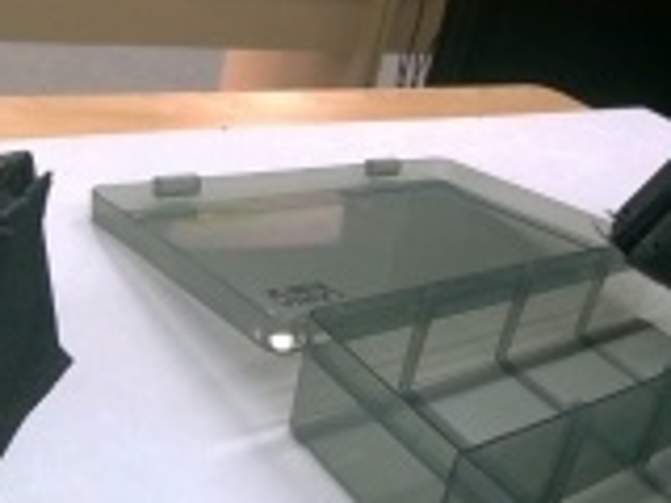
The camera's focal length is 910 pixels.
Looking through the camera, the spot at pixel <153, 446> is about 26.3 cm away.
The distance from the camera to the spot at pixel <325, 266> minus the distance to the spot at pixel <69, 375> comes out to 8.8 cm.
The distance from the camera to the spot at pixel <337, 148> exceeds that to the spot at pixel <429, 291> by 19.1 cm.
